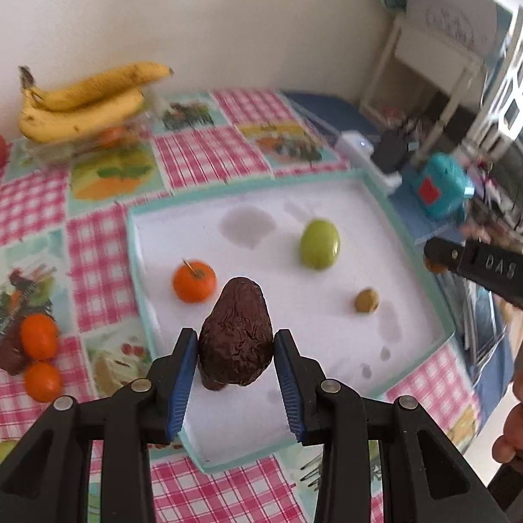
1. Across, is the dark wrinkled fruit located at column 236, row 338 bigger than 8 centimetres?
No
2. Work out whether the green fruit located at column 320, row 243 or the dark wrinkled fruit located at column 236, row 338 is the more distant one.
The green fruit
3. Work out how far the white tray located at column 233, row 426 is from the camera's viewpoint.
18.0 centimetres
